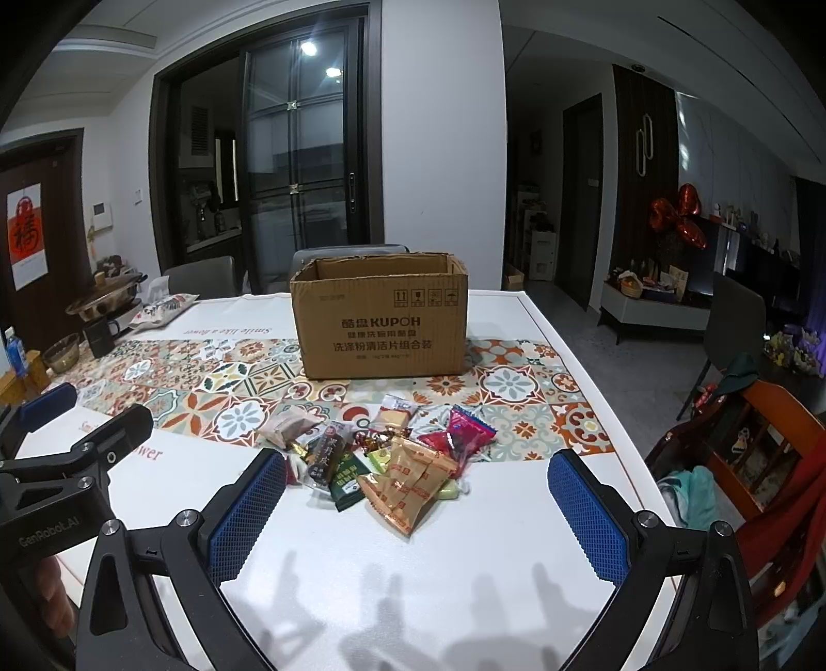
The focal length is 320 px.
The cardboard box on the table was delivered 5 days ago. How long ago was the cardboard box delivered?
5 days ago
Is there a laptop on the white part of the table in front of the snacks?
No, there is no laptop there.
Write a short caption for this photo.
Robot gripper facing snacks on a dining table
How wide does the open cardboard box near (x=380, y=320) measure?
about 23.0 cm
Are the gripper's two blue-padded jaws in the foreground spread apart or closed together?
Spread apart
